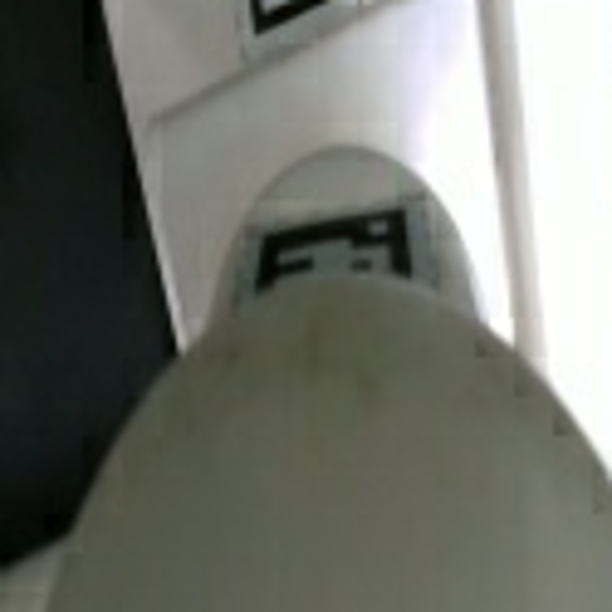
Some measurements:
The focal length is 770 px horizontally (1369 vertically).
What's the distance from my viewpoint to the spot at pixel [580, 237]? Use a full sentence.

Looking through the camera, the spot at pixel [580, 237] is about 17.0cm away.

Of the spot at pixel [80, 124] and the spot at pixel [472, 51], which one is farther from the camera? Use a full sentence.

In this photo, of the spot at pixel [472, 51] and the spot at pixel [80, 124], the more distant one is the spot at pixel [80, 124].

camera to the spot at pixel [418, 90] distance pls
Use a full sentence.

Seen from the camera, the spot at pixel [418, 90] lies at a depth of 12.8cm.

